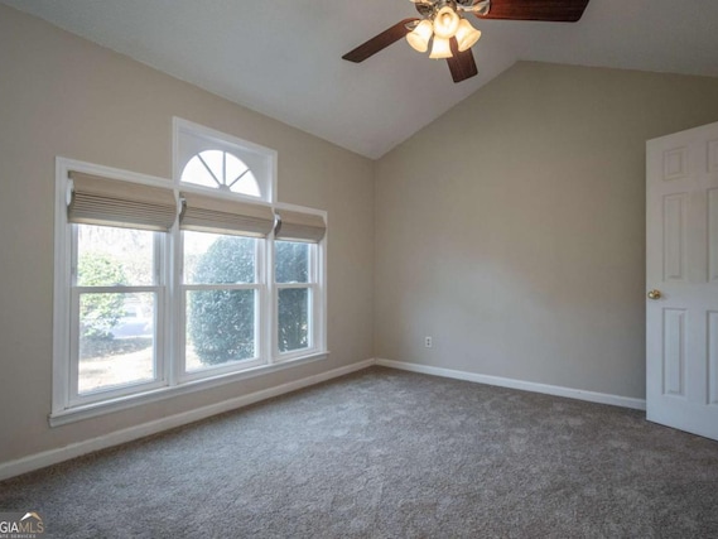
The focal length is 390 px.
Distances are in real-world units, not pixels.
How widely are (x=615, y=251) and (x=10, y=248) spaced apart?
14.1 ft

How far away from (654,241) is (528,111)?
170cm

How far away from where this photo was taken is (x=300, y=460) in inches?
93.7

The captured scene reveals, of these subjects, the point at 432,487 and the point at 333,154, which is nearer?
the point at 432,487

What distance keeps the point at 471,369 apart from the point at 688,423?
1.80 m

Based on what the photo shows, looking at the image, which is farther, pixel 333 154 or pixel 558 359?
pixel 333 154

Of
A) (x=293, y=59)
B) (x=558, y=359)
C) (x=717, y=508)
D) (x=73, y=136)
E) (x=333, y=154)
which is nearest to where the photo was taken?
(x=717, y=508)

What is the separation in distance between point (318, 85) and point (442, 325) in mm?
2713

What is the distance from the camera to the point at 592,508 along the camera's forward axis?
72.8 inches

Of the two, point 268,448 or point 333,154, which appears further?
point 333,154

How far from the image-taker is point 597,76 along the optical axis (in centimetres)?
341

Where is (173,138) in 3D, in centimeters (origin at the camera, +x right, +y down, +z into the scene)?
(-137, -97, 292)

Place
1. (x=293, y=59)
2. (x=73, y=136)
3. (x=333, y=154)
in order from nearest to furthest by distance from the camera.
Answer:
(x=73, y=136) → (x=293, y=59) → (x=333, y=154)

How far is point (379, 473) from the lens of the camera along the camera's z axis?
2203mm

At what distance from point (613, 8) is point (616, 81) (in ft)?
3.07

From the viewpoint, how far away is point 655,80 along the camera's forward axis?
3.14 meters

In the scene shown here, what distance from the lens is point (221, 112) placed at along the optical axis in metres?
3.22

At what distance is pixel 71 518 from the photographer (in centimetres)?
183

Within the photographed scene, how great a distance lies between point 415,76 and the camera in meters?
3.61

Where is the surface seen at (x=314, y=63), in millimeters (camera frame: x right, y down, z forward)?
(-351, -1656, 3146)

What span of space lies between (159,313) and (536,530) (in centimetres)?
266

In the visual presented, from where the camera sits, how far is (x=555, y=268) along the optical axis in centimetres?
361

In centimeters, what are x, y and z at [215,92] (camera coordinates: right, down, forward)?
(-115, -142, 316)
